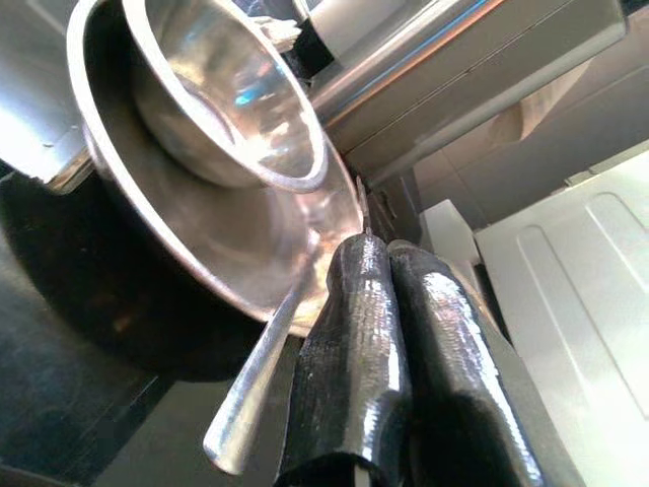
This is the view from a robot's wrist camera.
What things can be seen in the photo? There are two metal bowls, a metal utensil handle, two gripper fingers, a white ridged surface and some metal kitchen surfaces.
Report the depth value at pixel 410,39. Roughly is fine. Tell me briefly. Pixel 410,39 appears at a camera distance of 32 centimeters.
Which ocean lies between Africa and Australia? The Indian Ocean lies between Africa and Australia.
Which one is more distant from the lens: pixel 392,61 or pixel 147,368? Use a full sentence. Seen from the camera, of pixel 392,61 and pixel 147,368 the further one is pixel 392,61.
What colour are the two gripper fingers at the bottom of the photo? Black
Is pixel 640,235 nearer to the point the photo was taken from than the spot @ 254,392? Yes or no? no
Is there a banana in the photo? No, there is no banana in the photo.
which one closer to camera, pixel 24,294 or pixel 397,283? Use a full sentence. Looking at pixel 24,294 and pixel 397,283, what sits nearer the lens is pixel 397,283.
